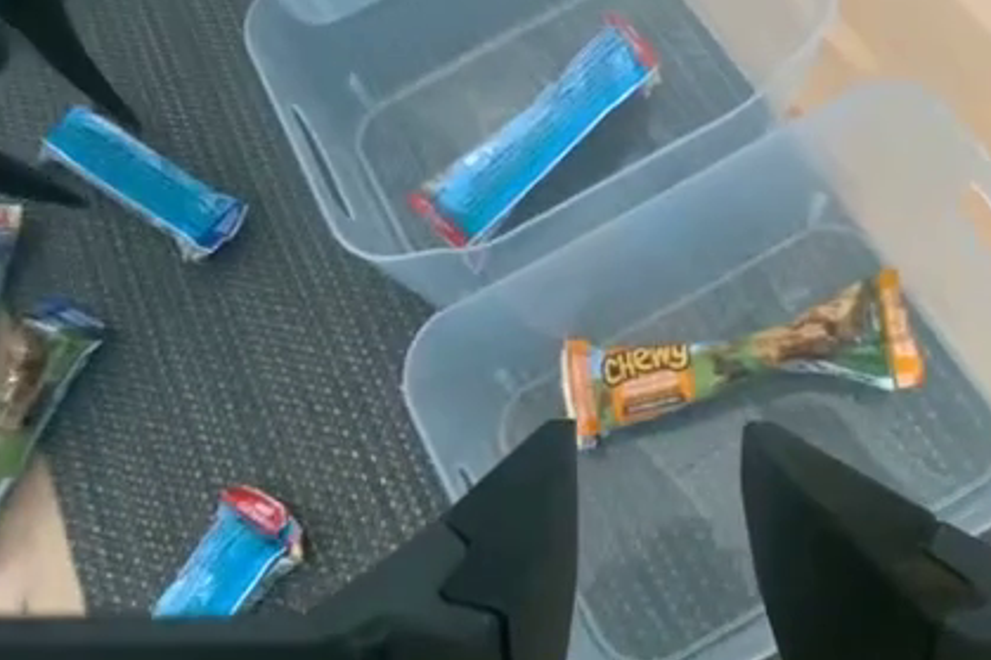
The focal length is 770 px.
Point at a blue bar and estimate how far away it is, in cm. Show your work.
Location: (528, 128)
Endpoints: (438, 227), (644, 46)
Size in the image = sqrt((644 - 438)^2 + (227 - 46)^2) = 274 px
Real size ≈ 11.7 cm
Distance = focal length * real size / size in the image = 770 * 11.7 / 274 = 32.9 cm
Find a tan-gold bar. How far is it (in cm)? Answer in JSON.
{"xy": [741, 360], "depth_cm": 28.6}
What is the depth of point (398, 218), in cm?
35.1
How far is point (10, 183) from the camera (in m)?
0.304
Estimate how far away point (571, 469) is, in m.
0.100
